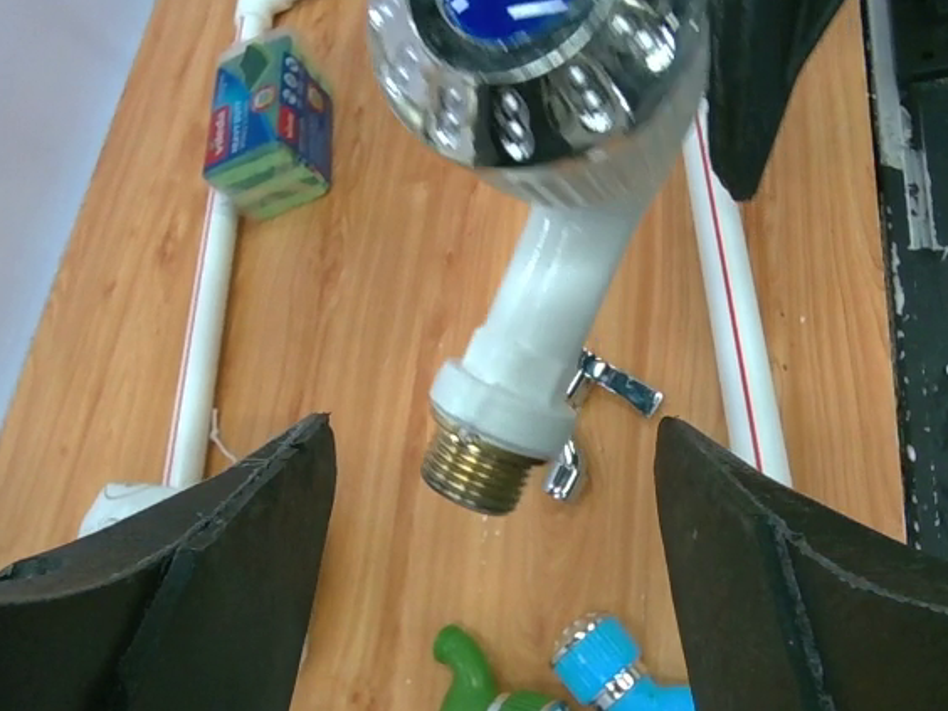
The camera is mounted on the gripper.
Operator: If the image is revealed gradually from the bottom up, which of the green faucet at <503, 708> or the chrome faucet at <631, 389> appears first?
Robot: The green faucet
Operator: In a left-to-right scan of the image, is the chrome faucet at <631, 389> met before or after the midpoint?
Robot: After
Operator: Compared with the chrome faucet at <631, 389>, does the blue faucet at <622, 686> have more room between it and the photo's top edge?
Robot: Yes
